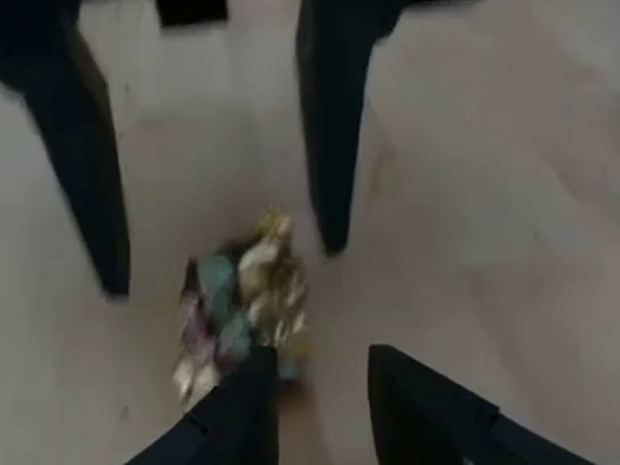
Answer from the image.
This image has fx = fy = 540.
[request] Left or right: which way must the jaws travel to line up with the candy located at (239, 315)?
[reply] Left
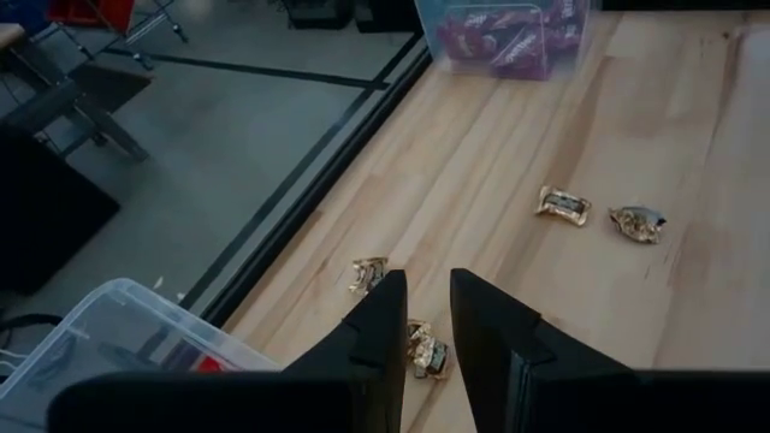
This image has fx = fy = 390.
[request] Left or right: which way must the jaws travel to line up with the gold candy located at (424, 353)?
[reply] Right
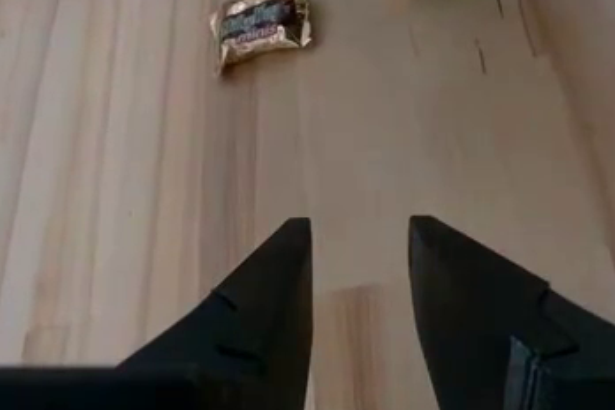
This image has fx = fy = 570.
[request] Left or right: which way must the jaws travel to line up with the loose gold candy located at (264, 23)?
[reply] Left
